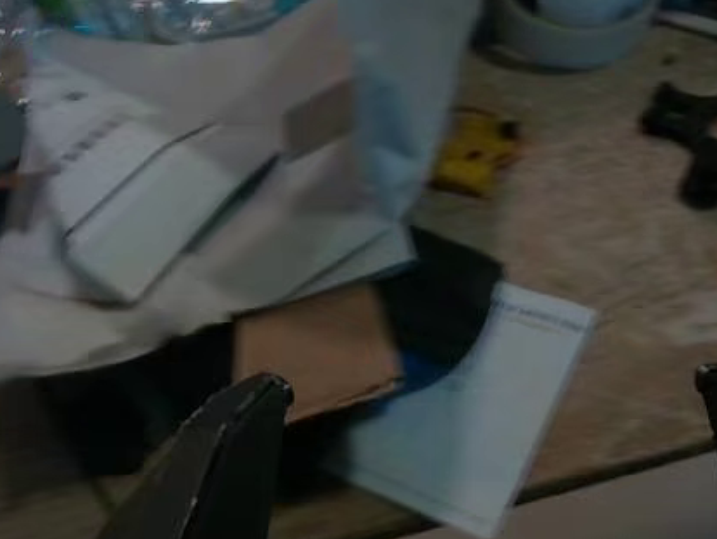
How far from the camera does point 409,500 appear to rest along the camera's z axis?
0.211m

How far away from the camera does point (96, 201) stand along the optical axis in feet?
0.776

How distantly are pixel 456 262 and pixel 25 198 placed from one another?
151mm

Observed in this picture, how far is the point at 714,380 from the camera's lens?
99 millimetres

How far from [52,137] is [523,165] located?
188mm

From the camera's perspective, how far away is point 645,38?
0.366 metres

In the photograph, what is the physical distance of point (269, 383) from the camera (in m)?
0.101

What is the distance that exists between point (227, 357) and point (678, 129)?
220 mm

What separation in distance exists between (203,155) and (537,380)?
5.27 inches

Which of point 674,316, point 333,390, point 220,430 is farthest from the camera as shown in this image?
point 674,316

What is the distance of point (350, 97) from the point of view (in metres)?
0.221

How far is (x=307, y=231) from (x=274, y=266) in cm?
1.4

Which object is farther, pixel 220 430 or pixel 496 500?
pixel 496 500

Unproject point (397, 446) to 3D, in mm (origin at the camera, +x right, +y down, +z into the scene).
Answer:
(12, 56, 223)

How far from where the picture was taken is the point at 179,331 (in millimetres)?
211

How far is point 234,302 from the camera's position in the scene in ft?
0.693

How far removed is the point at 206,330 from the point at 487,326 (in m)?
0.097

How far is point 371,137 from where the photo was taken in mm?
224

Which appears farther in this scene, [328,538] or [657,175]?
[657,175]

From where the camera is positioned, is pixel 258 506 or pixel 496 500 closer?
pixel 258 506

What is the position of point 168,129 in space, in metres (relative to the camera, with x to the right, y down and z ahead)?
(-0.064, -0.048, 0.247)

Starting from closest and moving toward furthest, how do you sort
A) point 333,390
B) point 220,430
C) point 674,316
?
point 220,430, point 333,390, point 674,316

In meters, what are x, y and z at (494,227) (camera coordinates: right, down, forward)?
(0.056, -0.017, 0.287)
